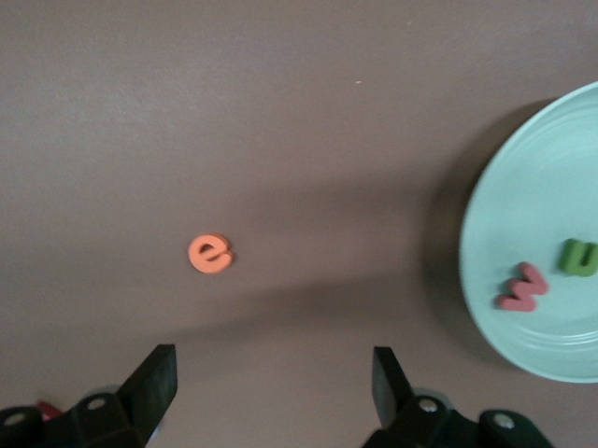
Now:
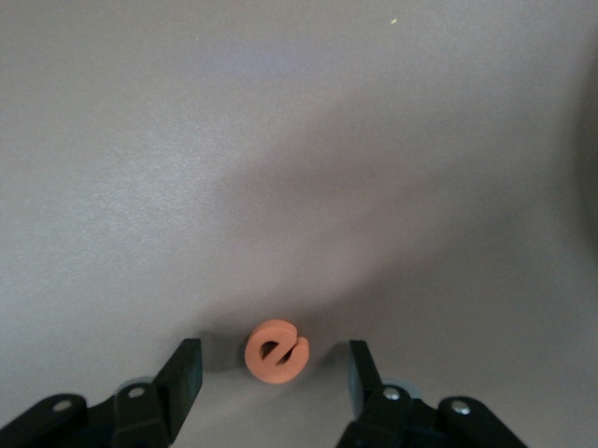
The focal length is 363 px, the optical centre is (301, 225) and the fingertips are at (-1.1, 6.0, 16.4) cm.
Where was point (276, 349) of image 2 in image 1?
[210, 250]
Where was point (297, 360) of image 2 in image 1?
[222, 262]
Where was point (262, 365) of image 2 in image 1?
[198, 257]
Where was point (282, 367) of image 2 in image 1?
[211, 263]
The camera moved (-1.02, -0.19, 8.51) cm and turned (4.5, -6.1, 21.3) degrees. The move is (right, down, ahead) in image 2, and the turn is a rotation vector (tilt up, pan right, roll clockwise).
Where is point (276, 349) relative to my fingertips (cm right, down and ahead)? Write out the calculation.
Same point in image 1: (210, 250)
Lens distortion: small
Corrected for the turn = (210, 250) rotated by (-4.5, 6.1, -21.3) degrees = (269, 302)
Disparity in y = 302 - 349 = -47 px
Pixels from centre = 302 - 225 = 77 px
Depth = (focal length * move down - pixels from centre * move ahead) / disparity = (363 * (-0.19) - 77 * 8.51) / (-47) = (-68.97 - 655.27) / (-47) = -724.24 / (-47) = 15.4 cm
Right of the camera = (x - centre x) * depth / focal length = (276 - 301) * 15.4 / 363 = -1.1 cm
Down from the camera = (y - centre y) * depth / focal length = (349 - 225) * 15.4 / 363 = 5.3 cm
Offset = (right, down, depth) - fingertips = (-1.1, 5.3, 15.4) - (-1.1, 6.0, 16.4) = (0.0, -0.7, -1.0) cm
Between the fingers? yes
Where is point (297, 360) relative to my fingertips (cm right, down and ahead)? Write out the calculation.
Same point in image 1: (222, 262)
Lens distortion: small
Corrected for the turn = (222, 262) rotated by (-4.5, 6.1, -21.3) degrees = (284, 309)
Disparity in y = 309 - 360 = -51 px
Pixels from centre = 309 - 225 = 84 px
Depth = (focal length * move down - pixels from centre * move ahead) / disparity = (363 * (-0.19) - 84 * 8.51) / (-51) = (-68.97 - 714.84) / (-51) = -783.81 / (-51) = 15.4 cm
Right of the camera = (x - centre x) * depth / focal length = (297 - 301) * 15.4 / 363 = -0.2 cm
Down from the camera = (y - centre y) * depth / focal length = (360 - 225) * 15.4 / 363 = 5.7 cm
Offset = (right, down, depth) - fingertips = (-0.2, 5.7, 15.4) - (-1.1, 6.0, 16.4) = (0.9, -0.3, -1.0) cm
Between the fingers? yes
